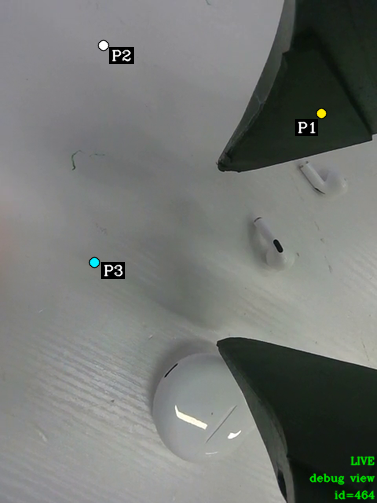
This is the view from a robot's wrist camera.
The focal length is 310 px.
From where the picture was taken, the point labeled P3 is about 15.1 centimeters away.
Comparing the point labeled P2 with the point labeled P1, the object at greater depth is the point labeled P2.
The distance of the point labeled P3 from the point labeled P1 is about 11.5 centimeters.
